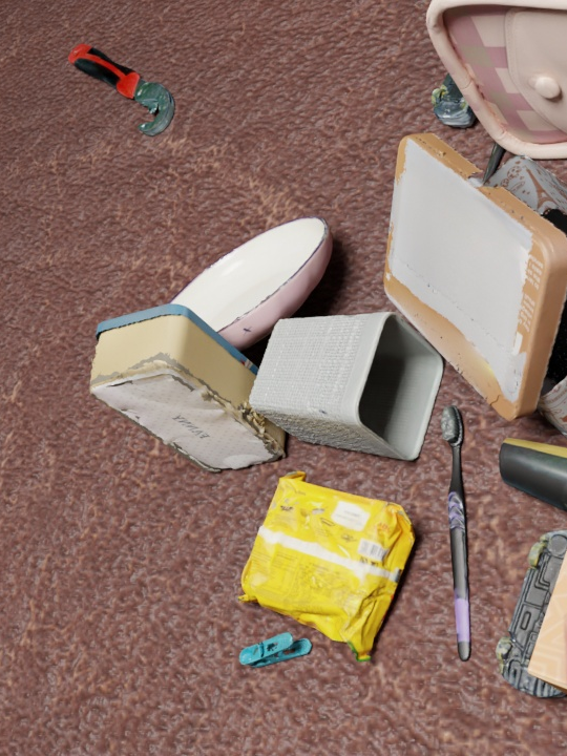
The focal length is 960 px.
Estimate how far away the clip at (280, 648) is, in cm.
70.8
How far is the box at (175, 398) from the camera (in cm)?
75.3
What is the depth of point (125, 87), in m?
1.168
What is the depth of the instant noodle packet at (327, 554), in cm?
70.4
